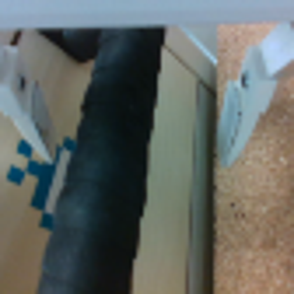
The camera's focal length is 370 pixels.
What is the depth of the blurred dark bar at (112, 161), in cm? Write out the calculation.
Real span ≈ 2.7 cm
Endpoints: (72, 157), (145, 166)
Span in the image = √((145 − 72)² + (166 − 157)²) = 74 px
Depth = focal length × real span ÷ span in the image = 370 × 2.7 ÷ 74 = 13.5 cm
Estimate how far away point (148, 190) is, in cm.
26.4
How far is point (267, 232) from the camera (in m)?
0.246
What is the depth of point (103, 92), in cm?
15.0
